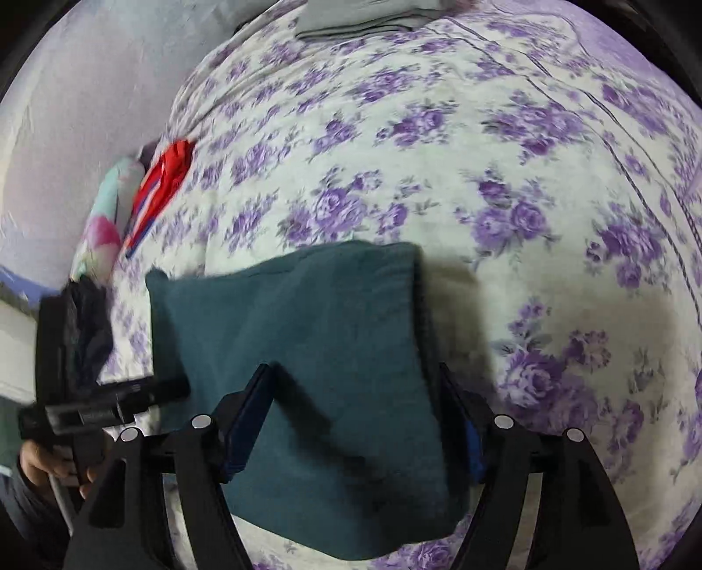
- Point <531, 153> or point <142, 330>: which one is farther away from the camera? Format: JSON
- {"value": "point <142, 330>"}
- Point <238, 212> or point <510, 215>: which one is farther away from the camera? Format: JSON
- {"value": "point <238, 212>"}
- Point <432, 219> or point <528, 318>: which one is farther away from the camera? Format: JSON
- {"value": "point <432, 219>"}
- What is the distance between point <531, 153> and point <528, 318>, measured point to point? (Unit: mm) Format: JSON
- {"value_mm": 99}
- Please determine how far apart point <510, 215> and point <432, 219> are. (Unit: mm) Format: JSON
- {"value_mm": 42}
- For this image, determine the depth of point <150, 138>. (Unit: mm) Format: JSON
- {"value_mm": 509}
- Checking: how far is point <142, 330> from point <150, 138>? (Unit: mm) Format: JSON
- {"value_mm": 631}
